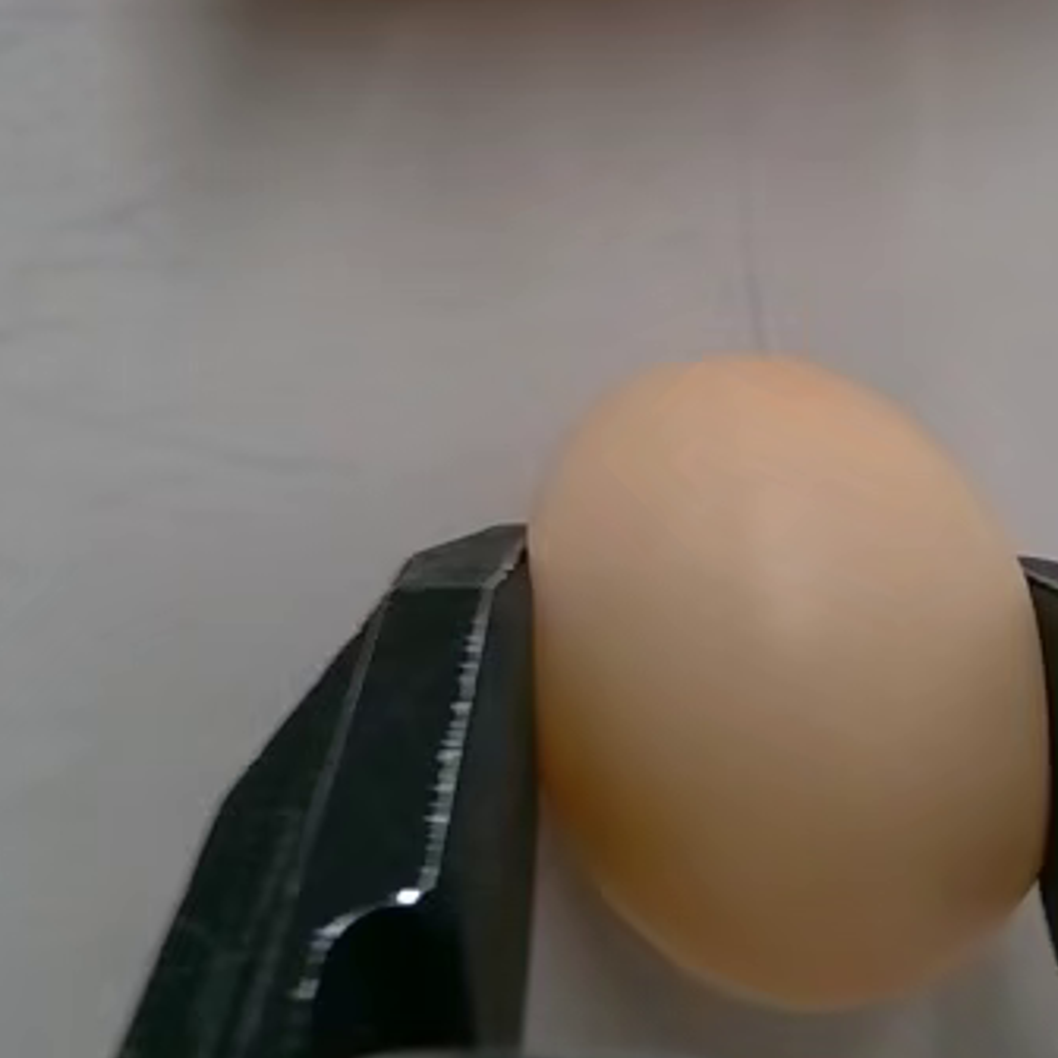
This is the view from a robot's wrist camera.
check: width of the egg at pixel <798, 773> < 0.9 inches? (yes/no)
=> no
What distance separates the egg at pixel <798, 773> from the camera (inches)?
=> 3
